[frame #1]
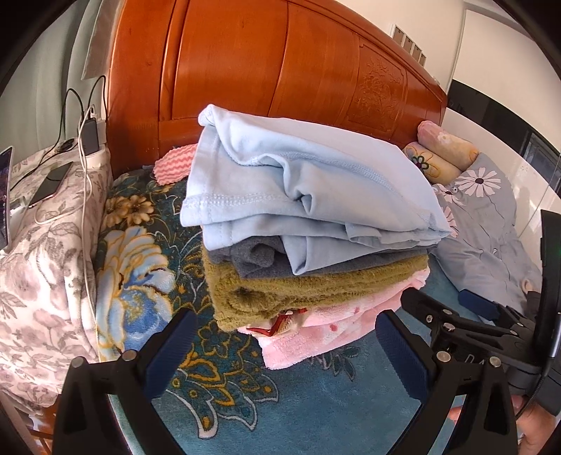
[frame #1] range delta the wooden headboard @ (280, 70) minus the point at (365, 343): 197mm
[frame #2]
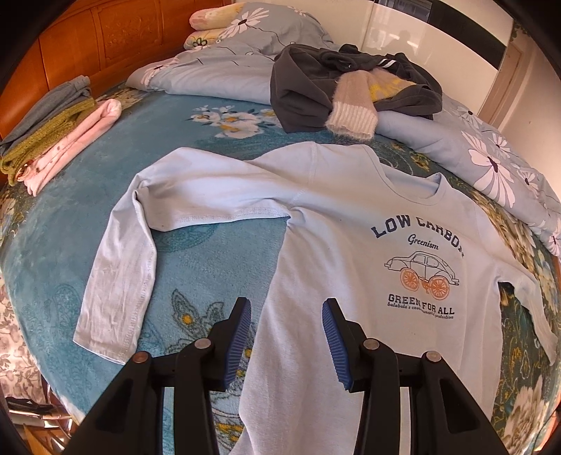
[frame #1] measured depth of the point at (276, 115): 524mm
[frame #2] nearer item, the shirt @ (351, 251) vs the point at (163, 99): The shirt @ (351, 251)
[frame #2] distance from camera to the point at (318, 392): 135mm
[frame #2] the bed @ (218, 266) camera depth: 187mm
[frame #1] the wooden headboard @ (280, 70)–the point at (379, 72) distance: 436mm
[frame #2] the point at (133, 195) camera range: 160mm
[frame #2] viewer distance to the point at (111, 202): 215mm
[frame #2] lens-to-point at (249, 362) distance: 145mm
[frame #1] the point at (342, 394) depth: 179mm
